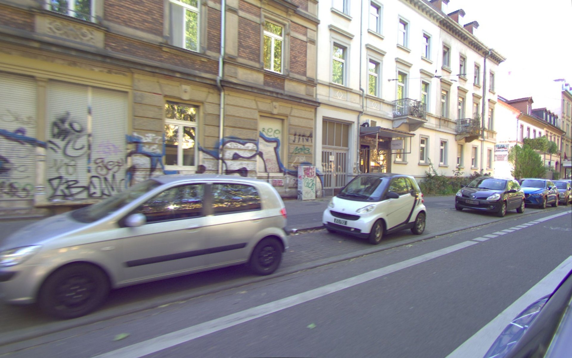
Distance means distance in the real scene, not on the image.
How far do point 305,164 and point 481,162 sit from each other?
69.6 feet

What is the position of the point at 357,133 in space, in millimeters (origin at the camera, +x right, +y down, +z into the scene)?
(3955, -2098, 15472)

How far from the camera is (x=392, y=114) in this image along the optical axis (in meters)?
17.6

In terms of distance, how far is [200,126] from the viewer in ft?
34.8

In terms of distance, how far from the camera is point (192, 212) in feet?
13.1

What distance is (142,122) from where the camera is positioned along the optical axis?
933 cm

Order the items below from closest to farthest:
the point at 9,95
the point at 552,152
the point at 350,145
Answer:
the point at 9,95 → the point at 350,145 → the point at 552,152

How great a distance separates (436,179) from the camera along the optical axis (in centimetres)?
1876

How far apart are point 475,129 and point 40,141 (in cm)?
2585

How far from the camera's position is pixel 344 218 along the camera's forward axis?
6.90 metres

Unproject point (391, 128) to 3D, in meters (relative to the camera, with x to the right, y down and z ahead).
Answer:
(5.60, -2.32, 15.09)

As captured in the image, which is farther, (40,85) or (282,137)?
(282,137)

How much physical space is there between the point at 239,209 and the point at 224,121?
23.5 feet

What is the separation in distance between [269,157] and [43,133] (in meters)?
7.42

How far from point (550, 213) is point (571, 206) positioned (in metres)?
5.36

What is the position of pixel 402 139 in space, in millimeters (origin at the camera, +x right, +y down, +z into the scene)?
(6913, -2024, 17050)

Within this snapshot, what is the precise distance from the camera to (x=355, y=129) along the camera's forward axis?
50.7 feet

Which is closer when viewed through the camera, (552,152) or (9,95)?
(9,95)

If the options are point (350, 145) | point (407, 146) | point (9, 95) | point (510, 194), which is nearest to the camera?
point (9, 95)

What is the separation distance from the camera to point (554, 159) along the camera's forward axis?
36.4 m

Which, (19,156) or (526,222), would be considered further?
(526,222)

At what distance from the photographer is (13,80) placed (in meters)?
7.73

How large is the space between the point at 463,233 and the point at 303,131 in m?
7.30
